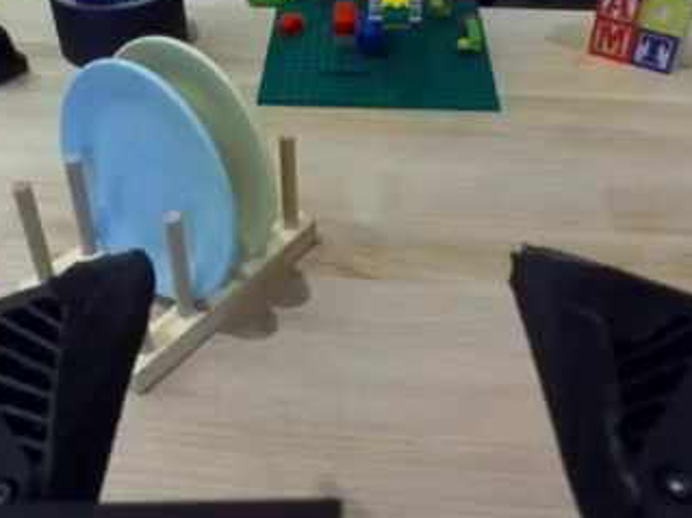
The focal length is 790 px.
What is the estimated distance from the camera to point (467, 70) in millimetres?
550

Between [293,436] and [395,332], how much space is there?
0.242ft

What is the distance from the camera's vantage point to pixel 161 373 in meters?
0.354

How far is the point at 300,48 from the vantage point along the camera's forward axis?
1.865ft

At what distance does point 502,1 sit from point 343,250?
7.129 ft

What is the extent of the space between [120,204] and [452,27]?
1.079ft

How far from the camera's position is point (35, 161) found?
47.1 centimetres

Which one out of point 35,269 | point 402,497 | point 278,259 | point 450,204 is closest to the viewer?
point 402,497

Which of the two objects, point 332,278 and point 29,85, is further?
point 29,85

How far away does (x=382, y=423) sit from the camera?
1.122ft

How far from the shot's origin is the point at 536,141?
1.625ft

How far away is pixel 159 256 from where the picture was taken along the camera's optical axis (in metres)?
0.363

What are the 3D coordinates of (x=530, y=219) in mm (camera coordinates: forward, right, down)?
(441, 102, -22)

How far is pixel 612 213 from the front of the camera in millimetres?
446

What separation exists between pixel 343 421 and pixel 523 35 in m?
0.374

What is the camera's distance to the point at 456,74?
0.545 meters

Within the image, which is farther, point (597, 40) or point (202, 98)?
point (597, 40)

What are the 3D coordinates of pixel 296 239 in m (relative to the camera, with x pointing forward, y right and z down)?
(0.405, -0.026, -0.010)

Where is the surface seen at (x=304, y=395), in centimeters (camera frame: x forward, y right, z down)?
(35.2, -1.8, 6.0)

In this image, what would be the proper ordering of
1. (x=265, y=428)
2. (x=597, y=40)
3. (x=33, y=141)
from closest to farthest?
(x=265, y=428)
(x=33, y=141)
(x=597, y=40)

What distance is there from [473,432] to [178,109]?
181mm

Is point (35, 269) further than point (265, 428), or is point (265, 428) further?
point (35, 269)

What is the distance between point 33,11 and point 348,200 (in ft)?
1.115
